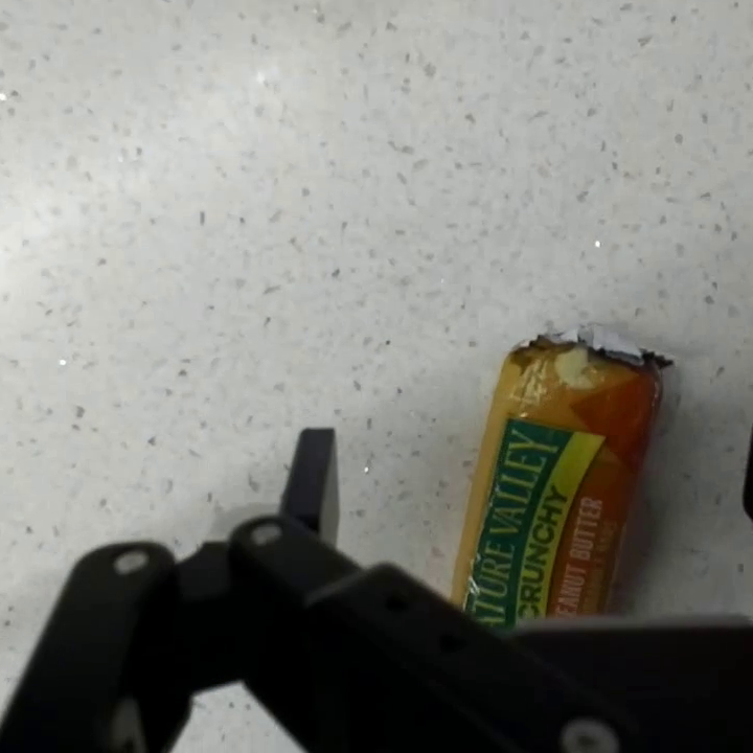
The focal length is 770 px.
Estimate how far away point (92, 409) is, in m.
0.217
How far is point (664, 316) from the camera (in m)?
0.217
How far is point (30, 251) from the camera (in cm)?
21.2
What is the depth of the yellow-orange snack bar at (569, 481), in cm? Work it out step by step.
Physical size ≈ 4.0 cm
Opposite edges: (479, 458), (632, 498)
Apparent size = √((632 − 479)² + (498 − 458)²) = 158 px
Depth = focal length × physical size ÷ apparent size = 770 × 4.0 ÷ 158 = 19.5 cm
